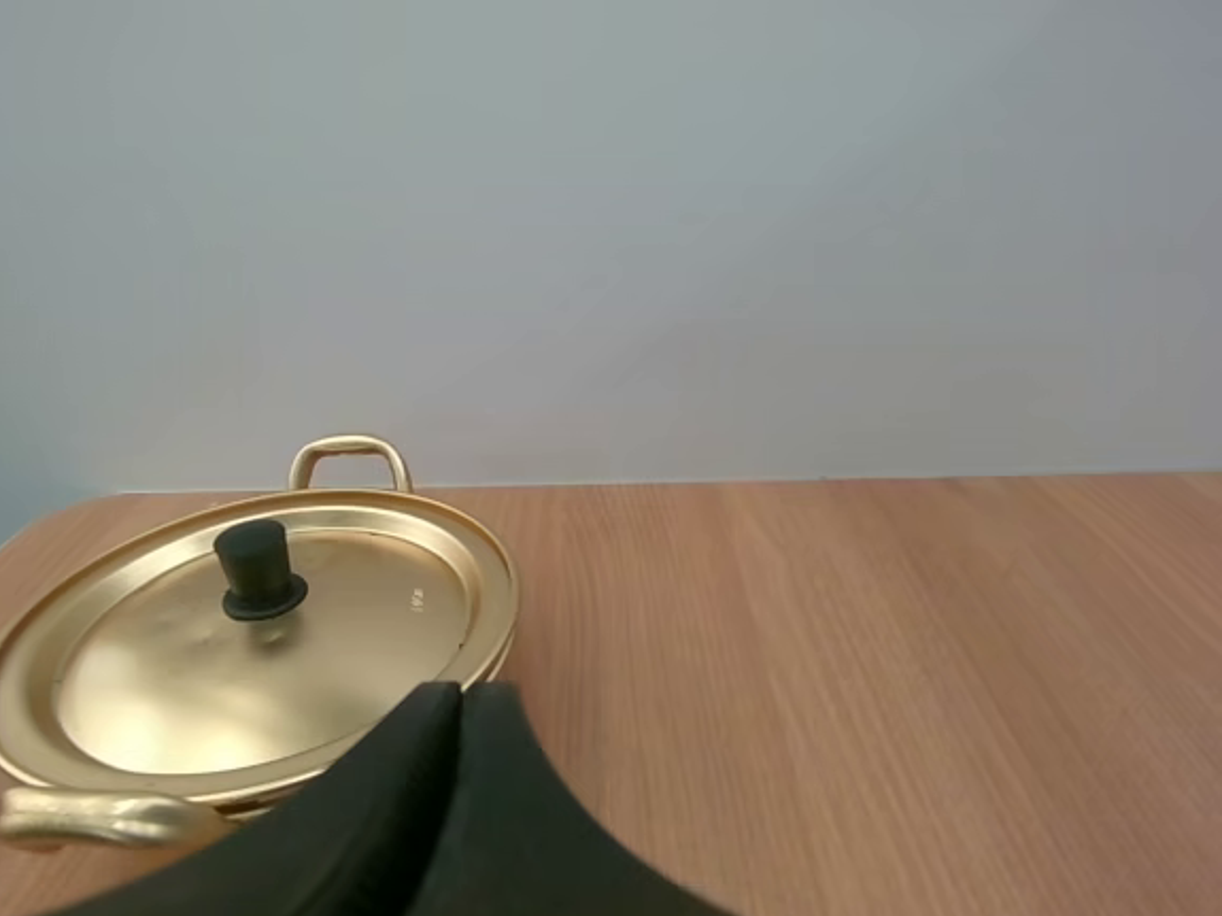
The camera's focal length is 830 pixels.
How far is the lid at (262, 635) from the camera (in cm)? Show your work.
Physical size ≈ 16.2 cm
Edges: (14, 772), (473, 519)
Apparent size = √((473 - 14)² + (772 - 519)²) = 524 px
Depth = focal length × physical size / apparent size = 830 × 16.2 / 524 = 25.7 cm
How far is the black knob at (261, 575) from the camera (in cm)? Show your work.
Physical size ≈ 3.2 cm
Edges: (252, 520), (268, 617)
Apparent size = √((268 - 252)² + (617 - 520)²) = 98 px
Depth = focal length × physical size / apparent size = 830 × 3.2 / 98 = 27.1 cm
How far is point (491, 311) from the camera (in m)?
0.455
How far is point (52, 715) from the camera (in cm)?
24.8
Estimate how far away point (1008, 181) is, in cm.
41.2
